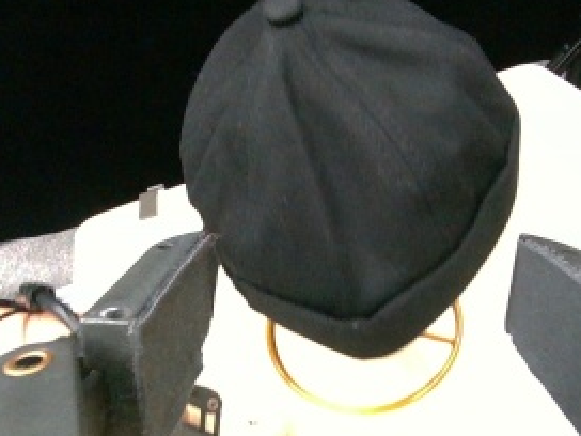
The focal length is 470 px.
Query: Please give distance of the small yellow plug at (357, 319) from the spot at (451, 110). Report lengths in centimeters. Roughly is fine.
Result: not in the image
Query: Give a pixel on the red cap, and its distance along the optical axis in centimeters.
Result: not in frame
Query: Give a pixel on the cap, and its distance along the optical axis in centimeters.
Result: (347, 152), 18 centimetres
